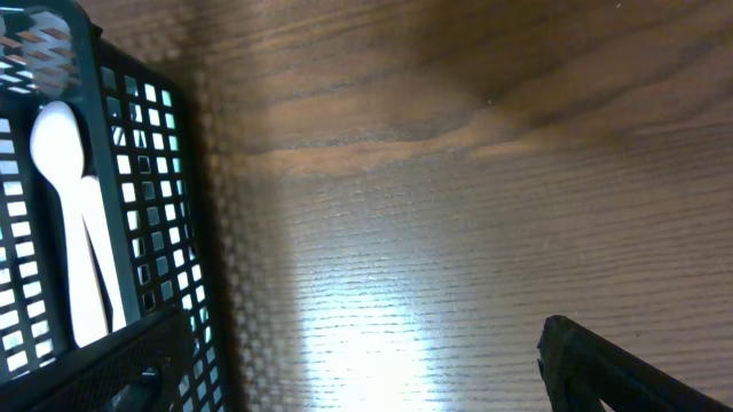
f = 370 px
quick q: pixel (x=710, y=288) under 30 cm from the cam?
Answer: yes
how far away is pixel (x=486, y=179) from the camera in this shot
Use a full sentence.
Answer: In camera coordinates, pixel (x=486, y=179) has a depth of 19.3 cm.
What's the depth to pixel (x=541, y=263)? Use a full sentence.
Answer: The z-distance from the camera to pixel (x=541, y=263) is 19.2 cm.
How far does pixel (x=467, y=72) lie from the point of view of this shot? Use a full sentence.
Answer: Along the camera's viewing axis, pixel (x=467, y=72) is 18.9 cm out.
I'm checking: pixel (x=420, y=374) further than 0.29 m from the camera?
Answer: no
